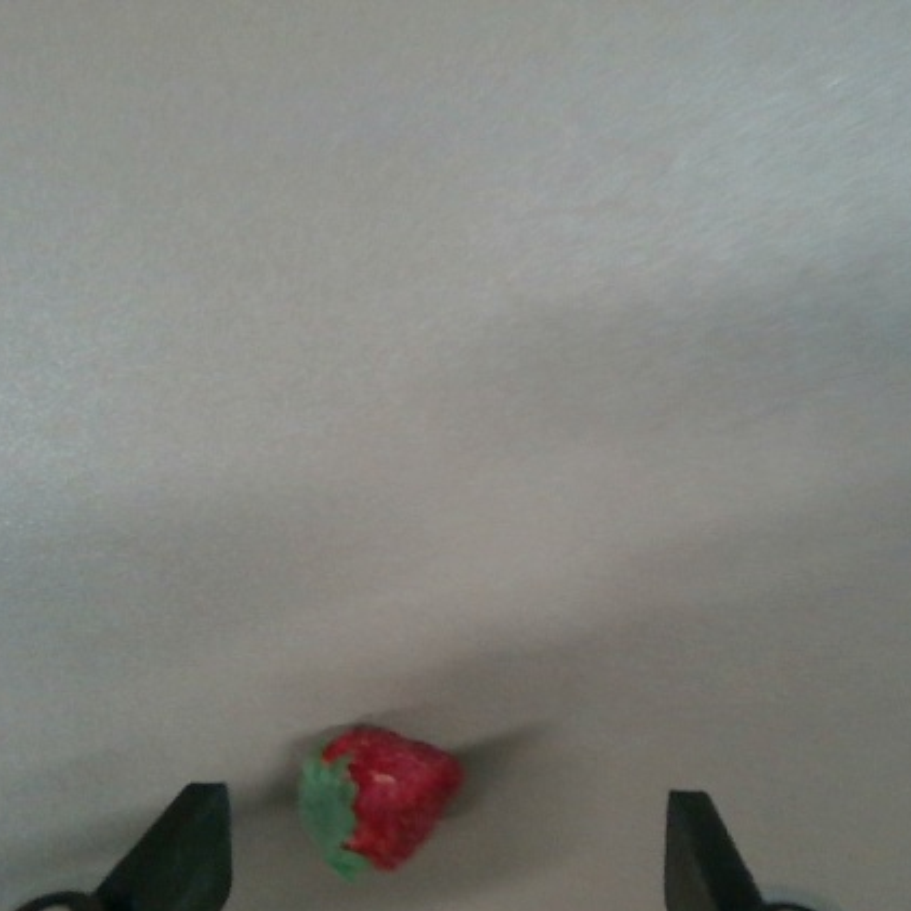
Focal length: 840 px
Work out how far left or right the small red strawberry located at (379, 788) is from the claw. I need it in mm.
left by 15 millimeters
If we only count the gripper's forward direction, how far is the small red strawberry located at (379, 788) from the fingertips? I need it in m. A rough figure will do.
roughly 0.01 meters
